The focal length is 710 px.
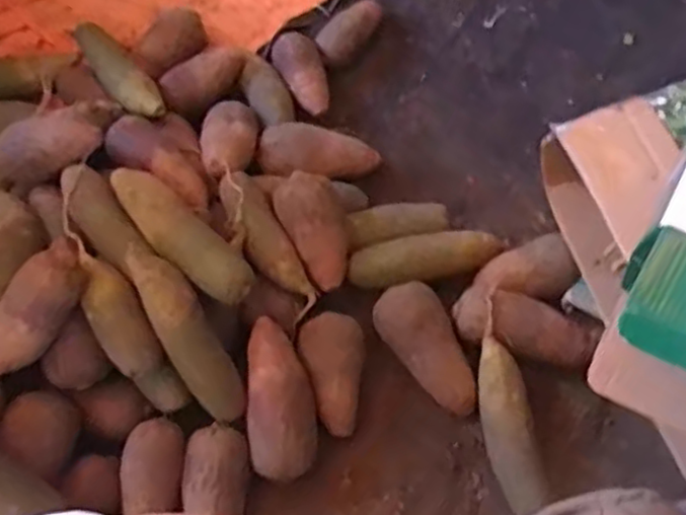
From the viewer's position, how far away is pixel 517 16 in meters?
1.068

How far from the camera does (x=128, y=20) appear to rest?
1.105m

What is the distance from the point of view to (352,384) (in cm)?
81.5

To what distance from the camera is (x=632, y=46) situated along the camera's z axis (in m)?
1.019

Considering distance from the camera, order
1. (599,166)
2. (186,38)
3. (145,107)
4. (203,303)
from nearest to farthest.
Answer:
(599,166) → (203,303) → (145,107) → (186,38)

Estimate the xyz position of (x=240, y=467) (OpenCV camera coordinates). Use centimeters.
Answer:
(-11.0, 22.6, 76.7)

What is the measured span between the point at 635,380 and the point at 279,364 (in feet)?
1.196

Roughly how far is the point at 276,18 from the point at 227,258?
1.610 ft

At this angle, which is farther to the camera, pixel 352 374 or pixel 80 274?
pixel 352 374

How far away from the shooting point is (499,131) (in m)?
0.994

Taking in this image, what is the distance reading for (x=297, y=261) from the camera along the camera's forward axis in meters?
0.802

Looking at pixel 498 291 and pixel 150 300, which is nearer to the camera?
pixel 150 300

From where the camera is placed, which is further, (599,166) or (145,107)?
(145,107)

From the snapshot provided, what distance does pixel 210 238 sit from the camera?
76.1cm

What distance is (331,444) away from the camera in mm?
796

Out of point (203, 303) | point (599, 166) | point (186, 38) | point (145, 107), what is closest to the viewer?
point (599, 166)

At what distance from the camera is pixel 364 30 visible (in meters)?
1.032

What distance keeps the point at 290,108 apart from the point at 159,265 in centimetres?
34.5

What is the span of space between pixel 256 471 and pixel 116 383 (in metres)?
0.182

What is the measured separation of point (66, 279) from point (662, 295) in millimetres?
534

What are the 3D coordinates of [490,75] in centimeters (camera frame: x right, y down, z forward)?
(21.5, -26.4, 103.5)

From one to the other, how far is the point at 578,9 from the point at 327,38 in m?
0.378

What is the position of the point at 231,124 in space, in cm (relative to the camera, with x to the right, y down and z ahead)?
(-13.9, -16.6, 88.7)
